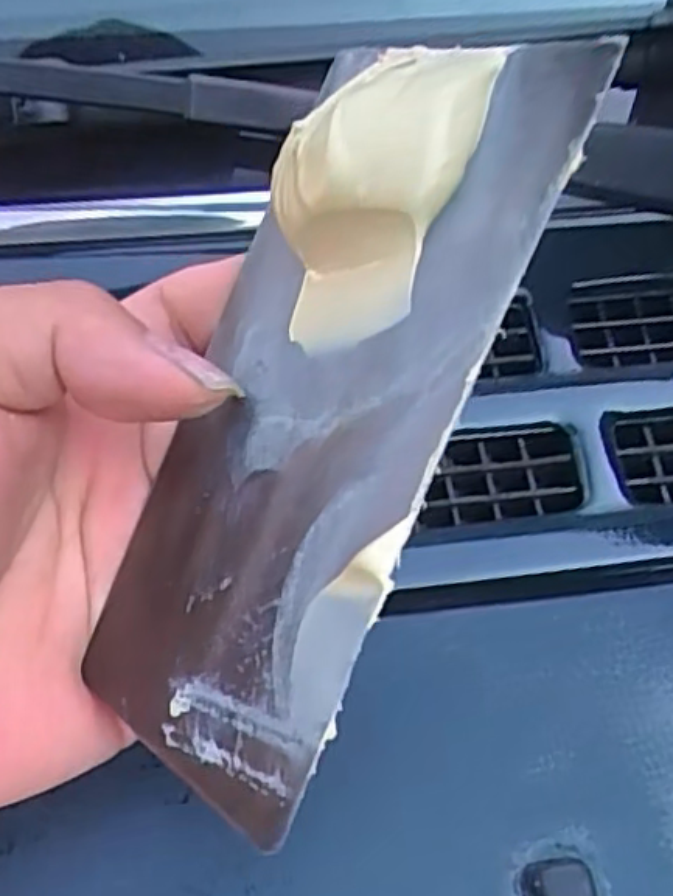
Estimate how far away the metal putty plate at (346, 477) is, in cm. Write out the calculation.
Endpoints: (536, 42), (208, 805)
True span ≈ 14.0 cm
Span in the image = sqrt((536 - 208)^2 + (805 - 42)^2) = 831 px
Focal length ≈ 920 px
Depth = focal length * true span / span in the image = 920 * 14.0 / 831 = 15.5 cm
